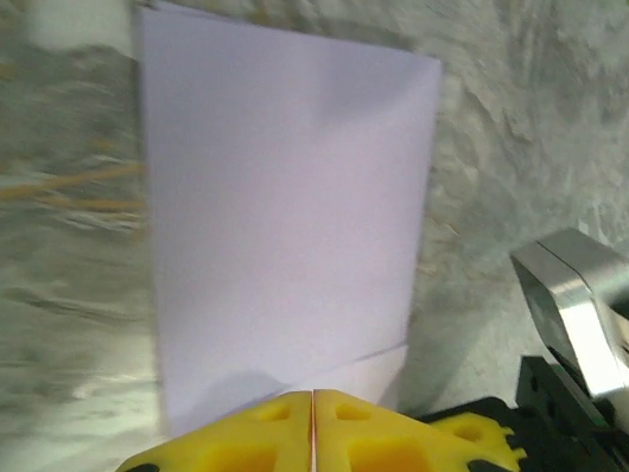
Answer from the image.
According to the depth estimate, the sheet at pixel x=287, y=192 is 5.1 in from the camera.
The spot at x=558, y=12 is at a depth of 9.8 in.
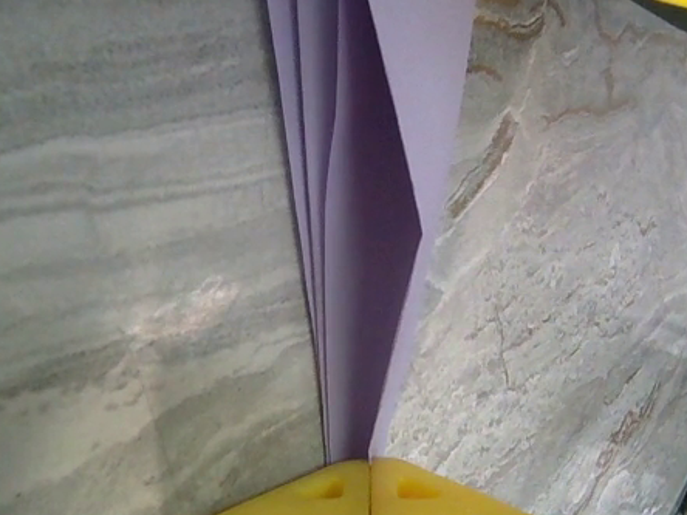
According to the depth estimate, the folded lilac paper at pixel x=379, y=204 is 3.4 in from the camera.
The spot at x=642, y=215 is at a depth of 6.6 in.
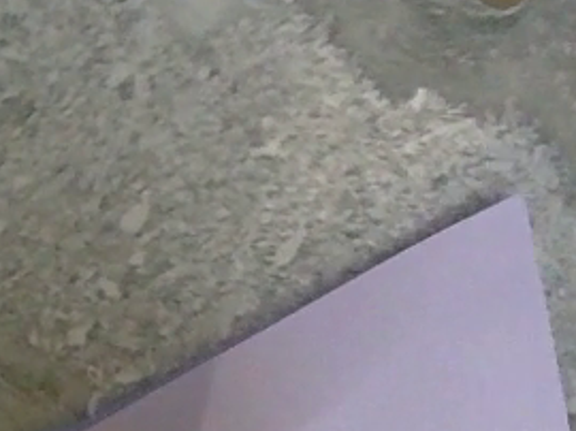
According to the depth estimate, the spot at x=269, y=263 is 4.1 in from the camera.
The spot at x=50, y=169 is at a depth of 3.3 in.
